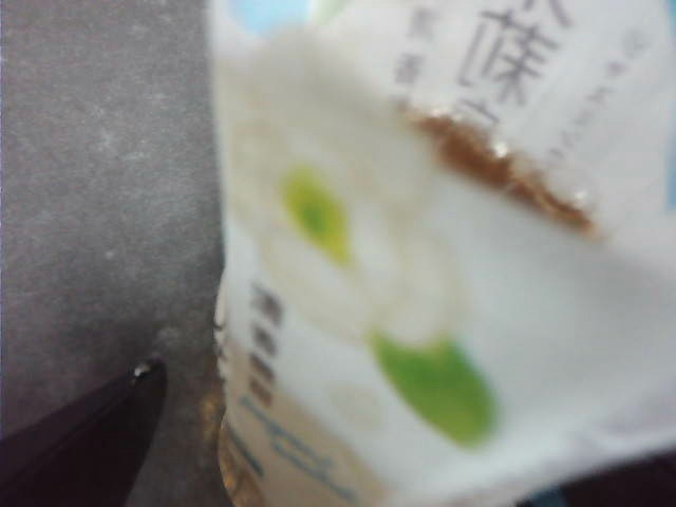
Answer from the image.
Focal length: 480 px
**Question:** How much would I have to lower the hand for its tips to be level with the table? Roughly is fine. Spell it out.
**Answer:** Seven centimetres

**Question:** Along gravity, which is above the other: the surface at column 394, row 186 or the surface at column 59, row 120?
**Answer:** The surface at column 394, row 186

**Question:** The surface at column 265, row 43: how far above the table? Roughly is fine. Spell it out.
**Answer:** Eleven centimetres

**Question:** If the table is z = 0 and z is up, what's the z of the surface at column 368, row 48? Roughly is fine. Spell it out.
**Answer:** Twelve centimetres

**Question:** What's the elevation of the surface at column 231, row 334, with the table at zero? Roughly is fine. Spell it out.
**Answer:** Eleven centimetres

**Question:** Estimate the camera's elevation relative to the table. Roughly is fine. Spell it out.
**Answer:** Eighteen centimetres

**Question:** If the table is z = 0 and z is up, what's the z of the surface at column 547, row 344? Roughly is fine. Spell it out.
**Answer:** Eleven centimetres

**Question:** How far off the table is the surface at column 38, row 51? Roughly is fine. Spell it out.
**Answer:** Zero centimetres

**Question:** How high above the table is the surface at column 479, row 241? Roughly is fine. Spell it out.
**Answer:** Twelve centimetres

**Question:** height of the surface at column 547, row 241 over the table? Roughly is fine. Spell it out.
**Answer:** Twelve centimetres

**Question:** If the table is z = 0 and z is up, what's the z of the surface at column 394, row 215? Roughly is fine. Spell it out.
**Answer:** Eleven centimetres

